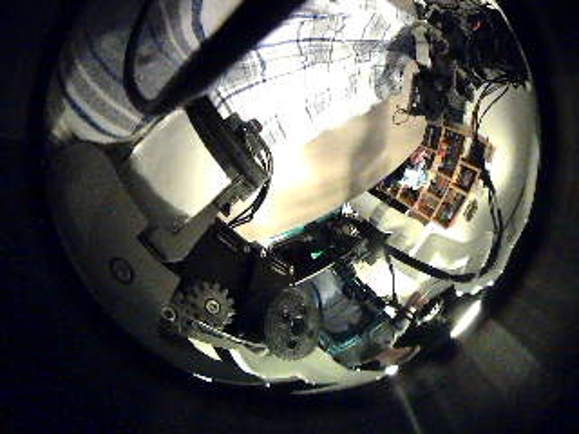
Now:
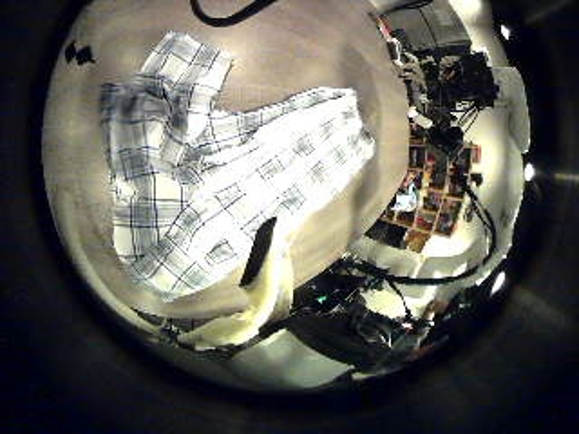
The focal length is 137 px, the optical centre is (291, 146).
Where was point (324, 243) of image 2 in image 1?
[327, 179]
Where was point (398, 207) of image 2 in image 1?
[405, 181]
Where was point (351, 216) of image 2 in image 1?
[360, 157]
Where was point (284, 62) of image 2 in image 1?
out of view
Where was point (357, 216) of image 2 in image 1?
[366, 161]
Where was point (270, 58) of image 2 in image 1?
out of view
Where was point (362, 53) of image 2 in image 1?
out of view
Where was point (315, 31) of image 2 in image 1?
out of view
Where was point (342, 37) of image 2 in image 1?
out of view
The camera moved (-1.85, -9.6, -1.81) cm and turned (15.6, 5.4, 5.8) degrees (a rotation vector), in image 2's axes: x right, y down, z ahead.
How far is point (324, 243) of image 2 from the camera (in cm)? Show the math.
Same point in image 1: (327, 179)
Lens distortion: too large to triangulate
Depth ≈ 29.0 cm
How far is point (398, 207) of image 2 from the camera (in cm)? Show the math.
Same point in image 1: (405, 181)
Lens distortion: too large to triangulate
Depth ≈ 126.5 cm
